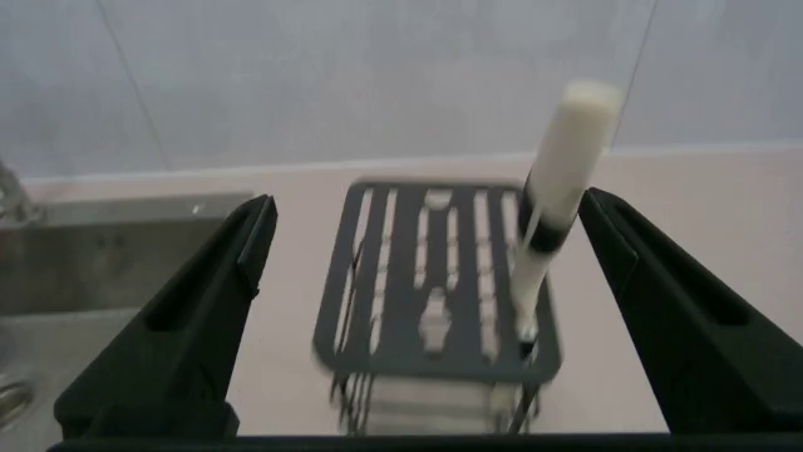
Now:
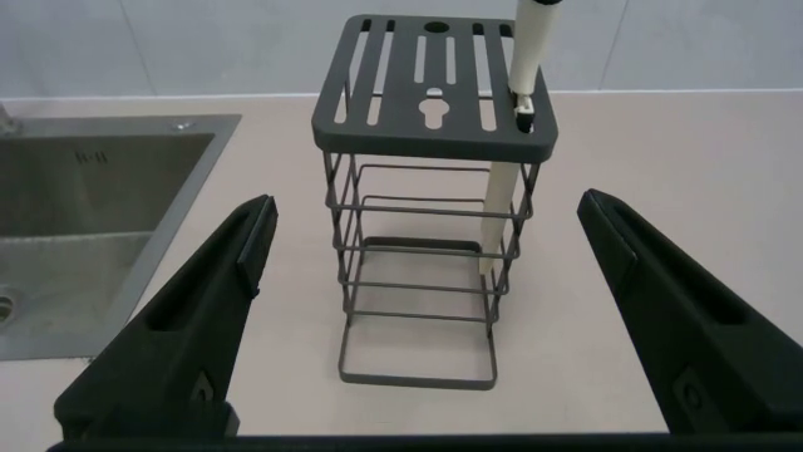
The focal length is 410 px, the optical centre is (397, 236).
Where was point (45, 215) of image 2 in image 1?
[68, 293]
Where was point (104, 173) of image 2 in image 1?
[123, 255]
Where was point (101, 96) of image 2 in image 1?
[120, 173]
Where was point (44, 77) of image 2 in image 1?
[68, 158]
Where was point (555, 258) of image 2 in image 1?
[567, 366]
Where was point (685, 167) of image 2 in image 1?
[700, 247]
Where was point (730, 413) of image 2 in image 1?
on the gripper
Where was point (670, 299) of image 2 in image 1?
on the gripper
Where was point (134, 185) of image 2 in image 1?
[152, 264]
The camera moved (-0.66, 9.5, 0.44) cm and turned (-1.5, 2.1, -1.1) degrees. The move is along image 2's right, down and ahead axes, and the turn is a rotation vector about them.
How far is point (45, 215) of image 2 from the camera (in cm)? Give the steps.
Same point in image 1: (68, 293)
Lens distortion: small
Without the rotation = (68, 293) rotated by (1.5, -2.1, 1.1) degrees = (43, 277)
Parallax in y = 277 − 215 = 62 px
Pixels from centre = 277 − 236 = 41 px
Depth = (focal length × move down − pixels from centre × move ahead) ÷ parallax = (410 × 9.5 − 41 × 0.44) ÷ 62 = (3895 − 18.04) ÷ 62 = 3876.96 ÷ 62 = 62.5 cm
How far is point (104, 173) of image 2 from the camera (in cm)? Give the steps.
Same point in image 1: (123, 255)
Lens distortion: small
Without the rotation = (123, 255) rotated by (1.5, -2.1, 1.1) degrees = (101, 239)
Parallax in y = 239 − 173 = 66 px
Pixels from centre = 239 − 236 = 3 px
Depth = (focal length × move down − pixels from centre × move ahead) ÷ parallax = (410 × 9.5 − 3 × 0.44) ÷ 66 = (3895 − 1.32) ÷ 66 = 3893.68 ÷ 66 = 59.0 cm
